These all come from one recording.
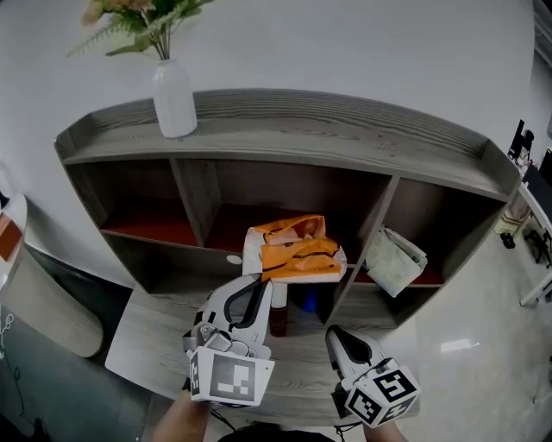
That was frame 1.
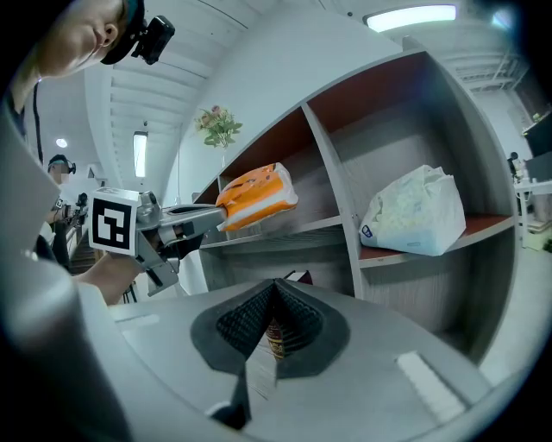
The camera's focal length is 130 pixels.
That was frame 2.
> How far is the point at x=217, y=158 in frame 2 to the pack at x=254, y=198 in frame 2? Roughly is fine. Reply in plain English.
That's roughly 0.63m.
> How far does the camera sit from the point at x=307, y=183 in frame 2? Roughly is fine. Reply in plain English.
Close to 0.33m.
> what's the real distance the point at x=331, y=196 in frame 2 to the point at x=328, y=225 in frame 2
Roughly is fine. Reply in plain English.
Around 0.14m, point to point.
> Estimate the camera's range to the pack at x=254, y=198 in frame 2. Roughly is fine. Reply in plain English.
Its depth is about 0.18m.
